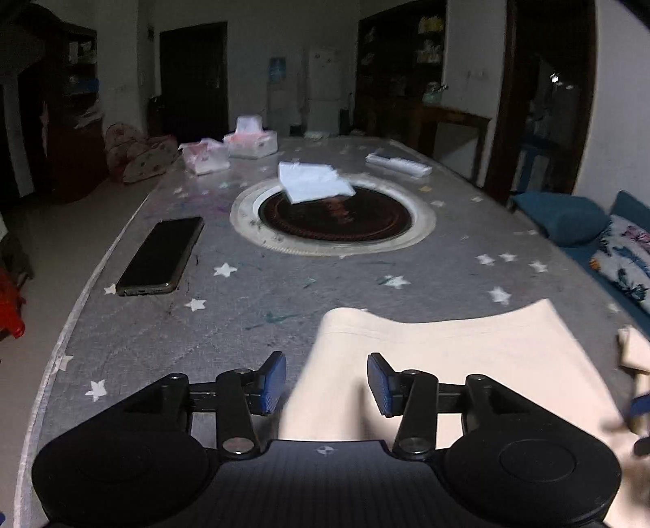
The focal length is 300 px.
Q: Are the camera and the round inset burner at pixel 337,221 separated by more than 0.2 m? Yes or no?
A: yes
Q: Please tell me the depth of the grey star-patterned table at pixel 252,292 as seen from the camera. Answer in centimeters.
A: Approximately 28.7 cm.
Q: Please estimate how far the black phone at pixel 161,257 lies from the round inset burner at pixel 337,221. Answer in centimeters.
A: About 24.4 cm apart.
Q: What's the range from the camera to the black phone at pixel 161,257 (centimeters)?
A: Somewhere near 31.9 cm.
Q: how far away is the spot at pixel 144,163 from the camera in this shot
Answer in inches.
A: 103.1 in from the camera.
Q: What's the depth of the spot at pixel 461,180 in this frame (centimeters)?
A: Looks like 63.6 cm.
